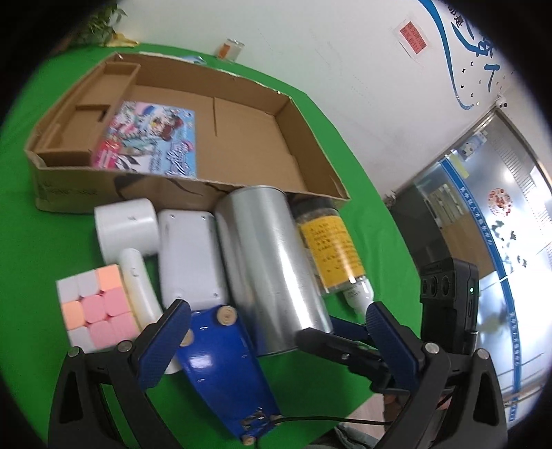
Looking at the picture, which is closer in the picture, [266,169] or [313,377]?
[313,377]

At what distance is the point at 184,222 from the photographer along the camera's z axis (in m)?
0.203

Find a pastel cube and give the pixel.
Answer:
(96, 307)

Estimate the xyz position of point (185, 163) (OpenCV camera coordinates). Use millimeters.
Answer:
(-107, -87, 221)

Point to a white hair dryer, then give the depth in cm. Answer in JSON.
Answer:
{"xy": [127, 228], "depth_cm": 14.0}

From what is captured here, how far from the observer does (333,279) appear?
0.756 ft

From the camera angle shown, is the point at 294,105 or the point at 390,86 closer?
the point at 294,105

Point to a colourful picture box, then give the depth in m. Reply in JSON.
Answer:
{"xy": [151, 138], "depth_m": 0.208}

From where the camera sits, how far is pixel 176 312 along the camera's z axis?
8.9 cm

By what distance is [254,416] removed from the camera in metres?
0.134

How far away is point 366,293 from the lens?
276 millimetres

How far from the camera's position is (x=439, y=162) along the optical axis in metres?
1.717

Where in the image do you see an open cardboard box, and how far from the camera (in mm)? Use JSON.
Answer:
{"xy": [303, 145], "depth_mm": 396}

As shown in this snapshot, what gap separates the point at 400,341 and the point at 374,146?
1746 mm

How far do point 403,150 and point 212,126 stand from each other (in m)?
1.840

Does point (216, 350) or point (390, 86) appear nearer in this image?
point (216, 350)

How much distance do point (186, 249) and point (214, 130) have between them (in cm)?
24.9

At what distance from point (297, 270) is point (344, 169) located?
1.586ft

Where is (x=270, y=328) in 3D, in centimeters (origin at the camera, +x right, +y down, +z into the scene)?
(-0.6, 7.4, 16.2)

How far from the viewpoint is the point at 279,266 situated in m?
0.179

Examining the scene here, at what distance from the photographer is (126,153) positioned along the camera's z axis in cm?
17.9
